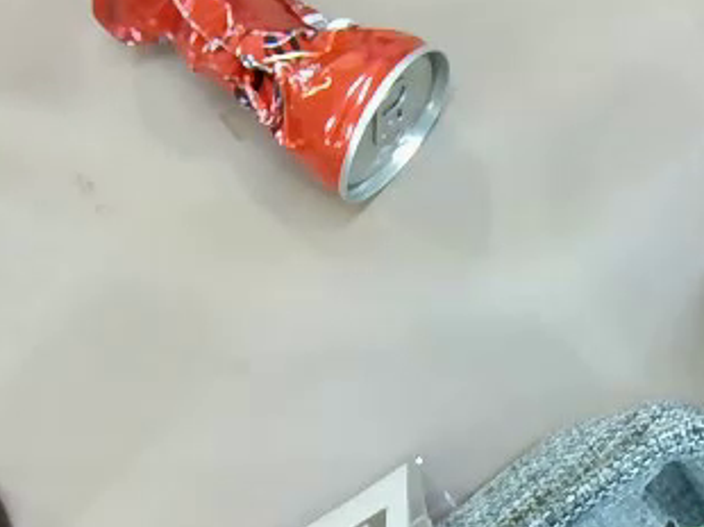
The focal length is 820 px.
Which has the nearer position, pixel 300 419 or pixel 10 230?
pixel 300 419

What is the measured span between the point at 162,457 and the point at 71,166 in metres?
0.112

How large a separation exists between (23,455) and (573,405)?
190 mm

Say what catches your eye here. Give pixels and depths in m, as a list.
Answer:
- Bottle basket (625, 459): 0.165 m
- crushed red can (264, 46): 0.237 m
- table (10, 300): 0.288 m

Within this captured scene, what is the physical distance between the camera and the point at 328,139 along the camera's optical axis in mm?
226

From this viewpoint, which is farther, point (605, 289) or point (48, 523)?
point (48, 523)

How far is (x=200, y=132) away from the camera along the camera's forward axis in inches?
11.18

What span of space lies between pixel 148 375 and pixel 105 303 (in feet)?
0.102

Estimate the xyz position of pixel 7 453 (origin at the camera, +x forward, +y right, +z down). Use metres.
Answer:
(0.276, -0.126, 0.066)

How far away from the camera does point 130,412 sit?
0.882ft

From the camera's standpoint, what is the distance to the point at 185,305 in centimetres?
27.2

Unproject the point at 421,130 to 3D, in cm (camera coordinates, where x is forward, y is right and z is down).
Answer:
(26.6, 2.2, -4.4)

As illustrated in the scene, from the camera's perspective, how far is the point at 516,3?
0.887ft

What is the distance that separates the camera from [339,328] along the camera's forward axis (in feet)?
0.852

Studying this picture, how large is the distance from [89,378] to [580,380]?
164 mm

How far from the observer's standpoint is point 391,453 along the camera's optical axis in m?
0.248

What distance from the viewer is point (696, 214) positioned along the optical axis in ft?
0.800

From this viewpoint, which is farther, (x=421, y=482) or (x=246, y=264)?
(x=246, y=264)
